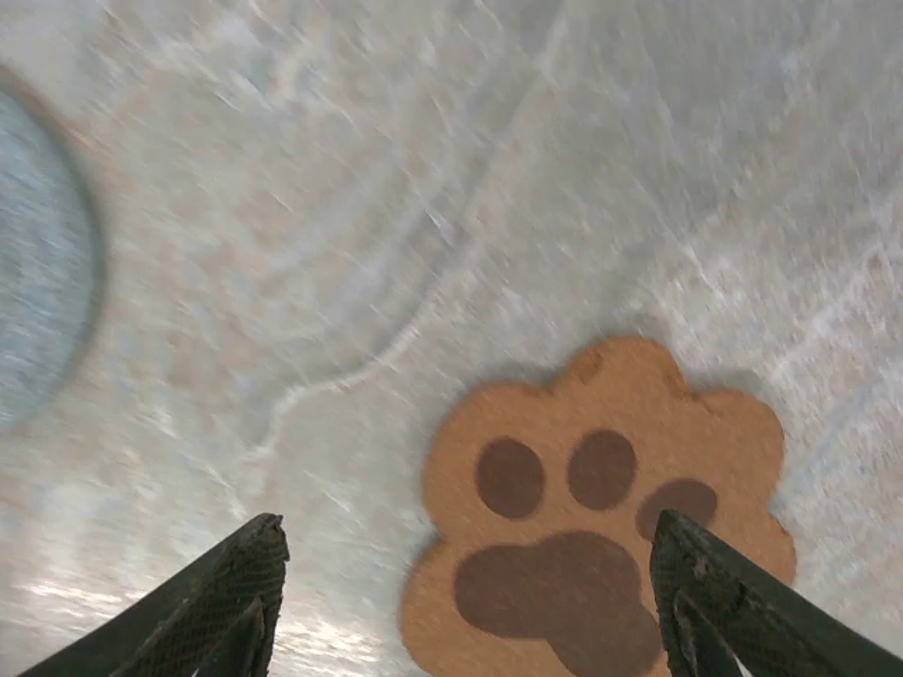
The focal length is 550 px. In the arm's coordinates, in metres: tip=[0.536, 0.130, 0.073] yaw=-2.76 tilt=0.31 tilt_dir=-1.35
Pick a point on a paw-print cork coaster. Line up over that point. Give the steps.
Paw-print cork coaster: pixel (550, 485)
Going straight down, the gripper lands at: (456, 430)
Offset right in the picture ~ 0.027 m
Offset up in the picture ~ -0.017 m
Picture right, in the arm's axes = (cos(yaw), sin(yaw)) = (cos(-2.76), sin(-2.76)) = (-0.928, -0.372)
Picture up, in the arm's axes = (-sin(yaw), cos(yaw)) = (0.372, -0.928)
Move = offset right * picture right + offset up * picture up = 0.027 * (-0.928, -0.372) + (-0.017) * (0.372, -0.928) = (-0.031, 0.006) m
New position = tip + move = (0.536, 0.130) + (-0.031, 0.006) = (0.505, 0.136) m
Distance to move = sqrt((-0.031)**2 + 0.006**2) = 0.032 m
Lined up already (within 0.02 m)? 0.032 >= 0.02, so no
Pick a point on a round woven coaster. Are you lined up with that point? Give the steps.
Round woven coaster: pixel (48, 229)
Going straight down, the gripper lands at: (456, 430)
Offset right in the picture ~ -0.111 m
Offset up in the picture ~ 0.057 m
Picture right, in the arm's axes = (cos(yaw), sin(yaw)) = (cos(-2.76), sin(-2.76)) = (-0.928, -0.372)
Picture up, in the arm's axes = (-sin(yaw), cos(yaw)) = (0.372, -0.928)
Move = offset right * picture right + offset up * picture up = -0.111 * (-0.928, -0.372) + 0.057 * (0.372, -0.928) = (0.124, -0.012) m
New position = tip + move = (0.536, 0.130) + (0.124, -0.012) = (0.660, 0.118) m
Distance to move = sqrt(0.124**2 + (-0.012)**2) = 0.125 m
Lined up (within 0.02 m)? 0.125 >= 0.02, so no
